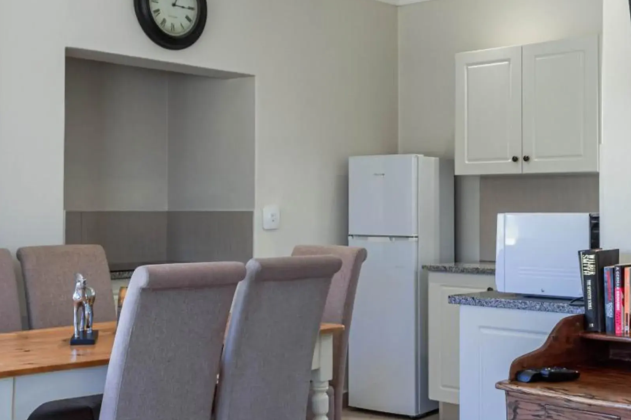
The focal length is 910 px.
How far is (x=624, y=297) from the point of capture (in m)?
2.63

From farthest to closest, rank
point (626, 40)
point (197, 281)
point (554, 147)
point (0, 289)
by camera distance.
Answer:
point (554, 147) → point (0, 289) → point (626, 40) → point (197, 281)

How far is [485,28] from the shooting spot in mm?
5382

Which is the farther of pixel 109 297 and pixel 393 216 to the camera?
pixel 393 216

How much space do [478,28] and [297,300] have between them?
3.06 meters

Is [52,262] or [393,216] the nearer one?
[52,262]

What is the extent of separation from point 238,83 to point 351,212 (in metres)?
1.01

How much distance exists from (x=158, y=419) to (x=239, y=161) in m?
2.66

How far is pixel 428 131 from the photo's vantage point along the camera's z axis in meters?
5.68

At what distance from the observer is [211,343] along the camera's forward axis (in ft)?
8.53

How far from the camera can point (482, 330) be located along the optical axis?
305cm

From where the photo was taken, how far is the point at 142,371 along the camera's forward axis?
8.06ft

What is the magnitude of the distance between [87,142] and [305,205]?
4.23 ft

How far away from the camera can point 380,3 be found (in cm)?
573

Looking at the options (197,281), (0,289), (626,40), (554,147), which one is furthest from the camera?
(554,147)

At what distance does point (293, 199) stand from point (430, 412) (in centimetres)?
145

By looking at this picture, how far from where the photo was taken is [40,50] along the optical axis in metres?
4.04

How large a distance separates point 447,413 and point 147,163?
2.27m

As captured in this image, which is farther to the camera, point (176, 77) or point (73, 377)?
point (176, 77)

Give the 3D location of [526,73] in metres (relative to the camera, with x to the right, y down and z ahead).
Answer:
(1.15, -0.74, 4.87)

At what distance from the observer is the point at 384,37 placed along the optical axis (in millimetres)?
5765

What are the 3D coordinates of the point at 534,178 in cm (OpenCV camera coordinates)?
(125, -18, 517)

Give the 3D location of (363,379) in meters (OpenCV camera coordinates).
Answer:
(0.28, 0.98, 5.27)
